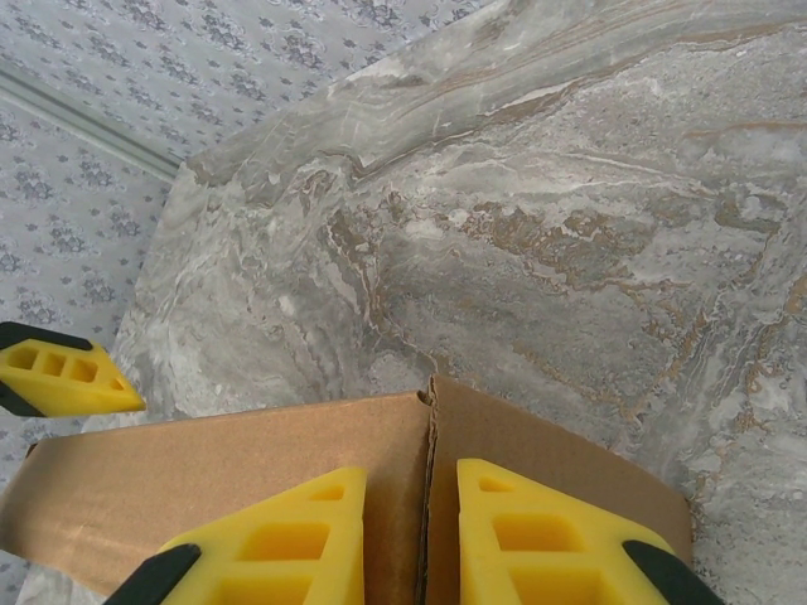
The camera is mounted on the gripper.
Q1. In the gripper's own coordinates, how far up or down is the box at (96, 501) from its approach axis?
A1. down 0.070 meters

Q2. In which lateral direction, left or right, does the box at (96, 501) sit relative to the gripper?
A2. left

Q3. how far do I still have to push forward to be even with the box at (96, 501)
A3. ~0.062 meters

